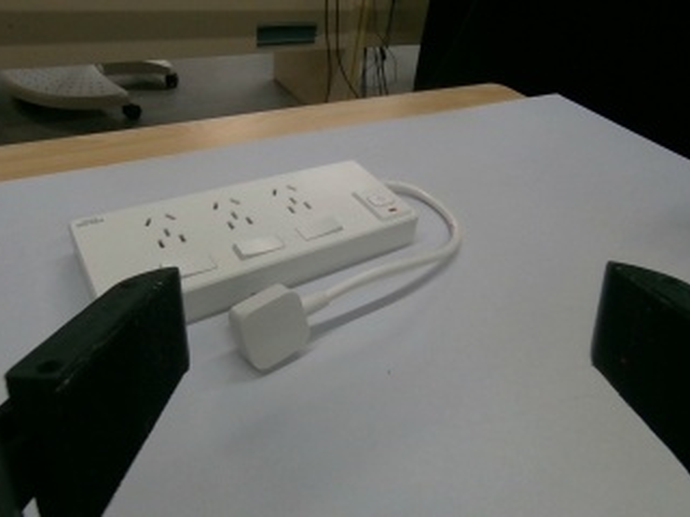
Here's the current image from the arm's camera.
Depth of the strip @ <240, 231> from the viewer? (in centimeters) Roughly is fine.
29 centimeters
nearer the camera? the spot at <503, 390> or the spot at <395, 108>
The spot at <503, 390>
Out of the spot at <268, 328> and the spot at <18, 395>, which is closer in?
The spot at <18, 395>
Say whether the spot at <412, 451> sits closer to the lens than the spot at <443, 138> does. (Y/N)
Y
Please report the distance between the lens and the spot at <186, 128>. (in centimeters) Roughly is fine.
48 centimeters
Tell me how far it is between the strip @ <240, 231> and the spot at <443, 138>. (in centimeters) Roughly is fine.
29 centimeters
